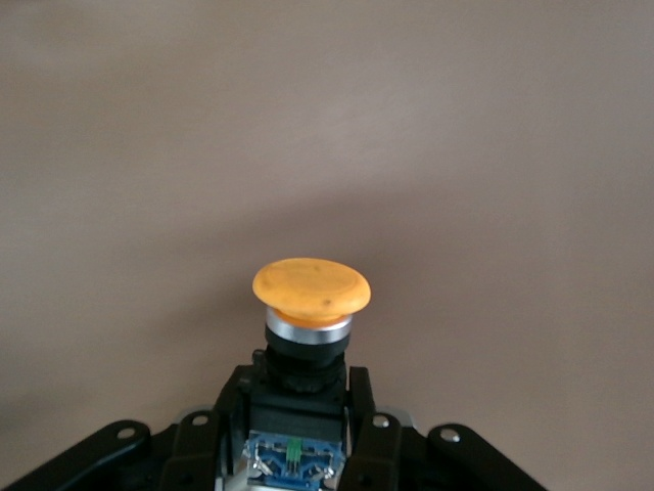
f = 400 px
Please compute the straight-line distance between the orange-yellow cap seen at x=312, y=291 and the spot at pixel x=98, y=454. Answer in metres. 0.07 m
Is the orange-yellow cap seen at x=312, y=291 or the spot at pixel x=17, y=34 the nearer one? the orange-yellow cap seen at x=312, y=291
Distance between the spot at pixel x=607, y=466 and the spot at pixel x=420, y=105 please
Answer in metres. 0.50 m
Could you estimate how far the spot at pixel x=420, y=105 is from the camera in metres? 0.41 m
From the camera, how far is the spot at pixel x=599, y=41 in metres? 0.39 m
